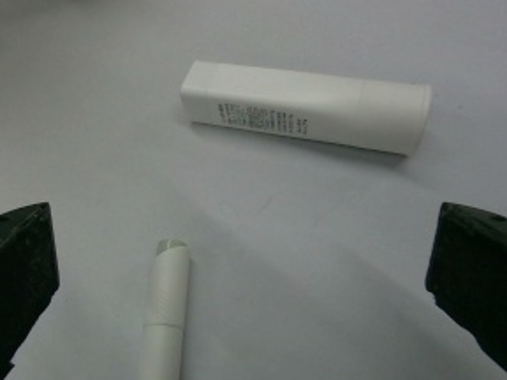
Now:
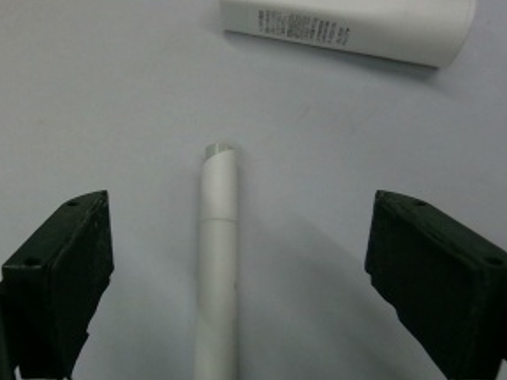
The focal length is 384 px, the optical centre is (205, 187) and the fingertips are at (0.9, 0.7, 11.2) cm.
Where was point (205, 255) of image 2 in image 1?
[144, 366]
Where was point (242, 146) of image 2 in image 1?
[198, 240]
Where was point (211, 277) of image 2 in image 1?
out of view
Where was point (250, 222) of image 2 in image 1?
[205, 323]
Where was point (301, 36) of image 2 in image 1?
[263, 126]
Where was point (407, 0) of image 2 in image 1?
[360, 91]
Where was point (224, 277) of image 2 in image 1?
out of view
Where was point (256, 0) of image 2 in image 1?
[213, 95]
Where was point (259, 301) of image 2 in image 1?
out of view
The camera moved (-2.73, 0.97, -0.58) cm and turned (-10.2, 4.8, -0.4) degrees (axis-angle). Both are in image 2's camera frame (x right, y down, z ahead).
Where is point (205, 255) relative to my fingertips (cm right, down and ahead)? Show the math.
In image 1: (144, 366)
Lens distortion: small
With the camera's turn undone = (144, 366) rotated by (10.2, -4.8, 0.4) degrees = (114, 290)
Disparity in x = 114 - 205 = -91 px
Pixels from centre = 114 - 205 = -91 px
Depth = (focal length * move right - pixels from centre * move ahead) / disparity = (384 * (-2.73) - (-91) * (-0.58)) / (-91) = (-1048.32 - 52.78) / (-91) = -1101.1 / (-91) = 12.1 cm
Right of the camera = (x - centre x) * depth / focal length = (205 - 205) * 12.1 / 384 = 0.0 cm
Down from the camera = (y - centre y) * depth / focal length = (255 - 187) * 12.1 / 384 = 2.1 cm
Offset = (right, down, depth) - fingertips = (0.0, 2.1, 12.1) - (0.9, 0.7, 11.2) = (-0.9, 1.4, 0.9) cm
If I closed now, would that point be between the fingertips? maybe
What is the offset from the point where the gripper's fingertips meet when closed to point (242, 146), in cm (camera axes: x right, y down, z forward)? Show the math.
In image 1: (198, 240)
Lens distortion: small
With the camera's turn undone = (198, 240) rotated by (10.2, -4.8, 0.4) degrees = (166, 171)
Disparity in x = 166 - 242 = -76 px
Pixels from centre = 166 - 205 = -39 px
Depth = (focal length * move right - pixels from centre * move ahead) / disparity = (384 * (-2.73) - (-39) * (-0.58)) / (-76) = (-1048.32 - 22.62) / (-76) = -1070.94 / (-76) = 14.1 cm
Right of the camera = (x - centre x) * depth / focal length = (242 - 205) * 14.1 / 384 = 1.4 cm
Down from the camera = (y - centre y) * depth / focal length = (146 - 187) * 14.1 / 384 = -1.5 cm
Offset = (right, down, depth) - fingertips = (1.4, -1.5, 14.1) - (0.9, 0.7, 11.2) = (0.5, -2.2, 2.9) cm
If I closed now, would that point be between the fingertips? no
